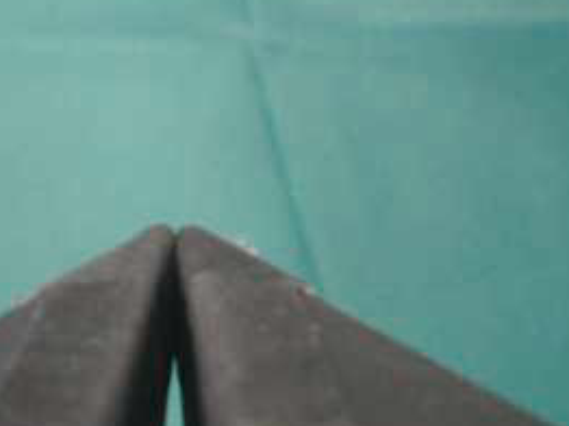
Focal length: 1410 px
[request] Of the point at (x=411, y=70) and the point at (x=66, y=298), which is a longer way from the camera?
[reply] The point at (x=411, y=70) is the farther one.
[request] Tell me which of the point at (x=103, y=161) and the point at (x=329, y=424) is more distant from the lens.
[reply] The point at (x=103, y=161) is further.
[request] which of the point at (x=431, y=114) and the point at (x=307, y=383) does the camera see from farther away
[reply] Farther: the point at (x=431, y=114)
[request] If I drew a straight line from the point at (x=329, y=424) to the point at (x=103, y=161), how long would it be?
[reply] Around 33.1 cm.
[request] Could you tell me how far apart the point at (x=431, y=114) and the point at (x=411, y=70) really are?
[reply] It's about 2.2 cm.
